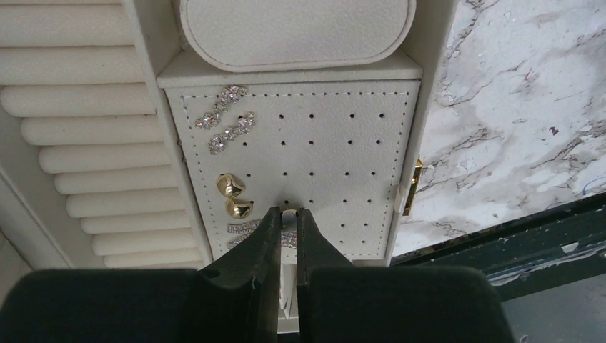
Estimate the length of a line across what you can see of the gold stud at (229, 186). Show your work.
Actual span: about 1.2 cm
Opposite edges: (219, 176), (238, 195)
Span in the image = sqrt((238 - 219)^2 + (195 - 176)^2) = 27 px
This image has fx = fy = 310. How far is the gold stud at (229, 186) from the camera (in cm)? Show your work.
Distance from the camera = focal length * actual span / span in the image = 310 * 1.2 / 27 = 13.8 cm
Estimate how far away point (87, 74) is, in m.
0.115
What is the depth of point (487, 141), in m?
0.234
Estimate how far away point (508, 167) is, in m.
0.252
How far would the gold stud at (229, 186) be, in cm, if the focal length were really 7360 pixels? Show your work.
Distance from the camera = focal length * actual span / span in the image = 7360 * 1.2 / 27 = 327.1 cm
